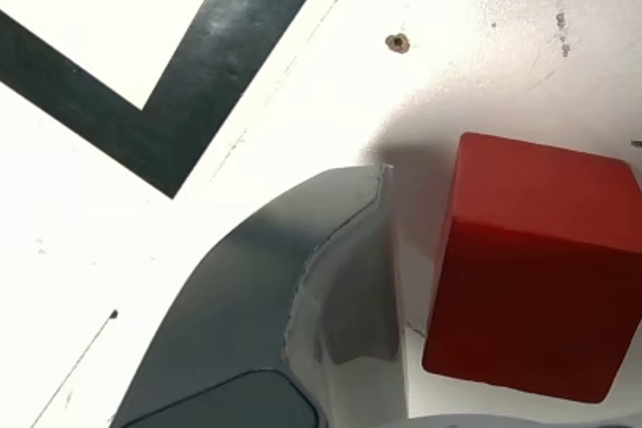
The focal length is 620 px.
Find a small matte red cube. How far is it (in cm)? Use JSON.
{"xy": [541, 270], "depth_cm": 11.5}
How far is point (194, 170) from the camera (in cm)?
16.3
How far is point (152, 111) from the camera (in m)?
0.156
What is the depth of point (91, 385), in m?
0.217
